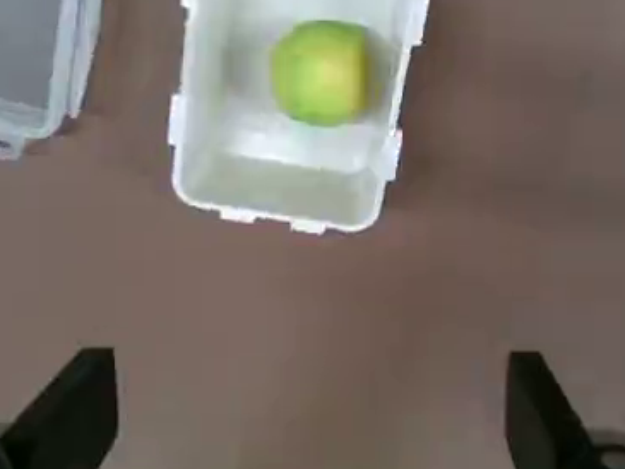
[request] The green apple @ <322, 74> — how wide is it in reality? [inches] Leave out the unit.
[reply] 3
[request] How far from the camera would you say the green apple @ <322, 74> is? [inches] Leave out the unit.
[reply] 19
